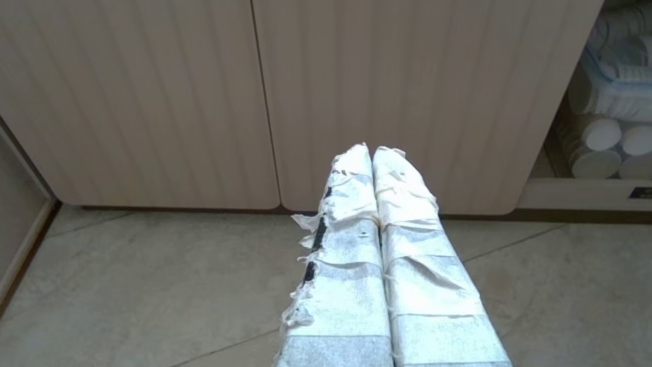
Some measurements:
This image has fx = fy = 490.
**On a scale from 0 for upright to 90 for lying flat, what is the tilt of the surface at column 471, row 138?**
Around 0°.

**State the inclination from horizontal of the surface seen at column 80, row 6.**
Around 89°.

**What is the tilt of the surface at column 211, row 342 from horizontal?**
Around 0°.

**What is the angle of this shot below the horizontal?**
Around 48°.

